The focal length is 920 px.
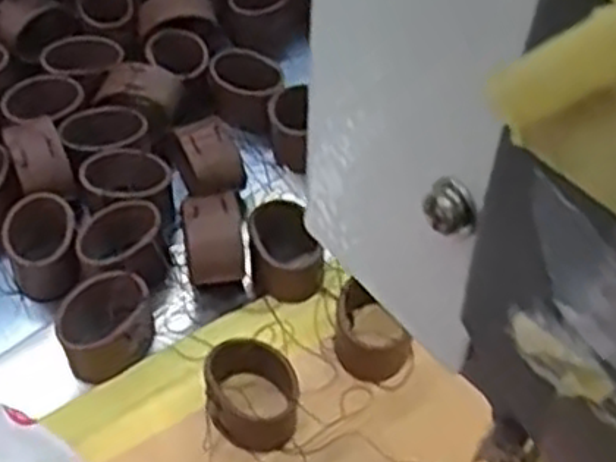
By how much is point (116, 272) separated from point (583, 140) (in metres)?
0.220

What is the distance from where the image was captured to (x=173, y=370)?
28.8 centimetres

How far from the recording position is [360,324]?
0.307 metres

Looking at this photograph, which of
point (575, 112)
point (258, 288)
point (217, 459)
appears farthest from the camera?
point (258, 288)

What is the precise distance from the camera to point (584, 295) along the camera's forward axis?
102 mm

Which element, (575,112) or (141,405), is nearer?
(575,112)

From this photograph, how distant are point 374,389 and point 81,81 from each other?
168 millimetres

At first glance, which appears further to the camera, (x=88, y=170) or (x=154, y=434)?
(x=88, y=170)

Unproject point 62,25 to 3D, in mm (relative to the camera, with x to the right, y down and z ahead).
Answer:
(-102, -85, 380)

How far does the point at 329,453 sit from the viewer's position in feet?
0.886

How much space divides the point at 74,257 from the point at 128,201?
0.089 ft

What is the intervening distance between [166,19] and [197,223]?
0.120 meters

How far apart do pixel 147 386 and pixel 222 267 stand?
1.81 inches

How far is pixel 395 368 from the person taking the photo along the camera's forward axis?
28.7 centimetres

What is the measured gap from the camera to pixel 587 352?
0.342 feet

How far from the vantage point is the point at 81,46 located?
36.7 centimetres

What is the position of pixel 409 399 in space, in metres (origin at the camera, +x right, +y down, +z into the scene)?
(0.031, 0.052, 0.285)

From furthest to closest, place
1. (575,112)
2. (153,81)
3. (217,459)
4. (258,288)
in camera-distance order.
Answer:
(153,81), (258,288), (217,459), (575,112)

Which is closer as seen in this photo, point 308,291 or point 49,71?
point 308,291

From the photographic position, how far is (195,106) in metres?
0.356

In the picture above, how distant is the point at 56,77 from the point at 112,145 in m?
0.049

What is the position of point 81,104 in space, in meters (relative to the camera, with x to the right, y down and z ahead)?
(-0.085, -0.047, 0.345)

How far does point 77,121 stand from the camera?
0.340 meters
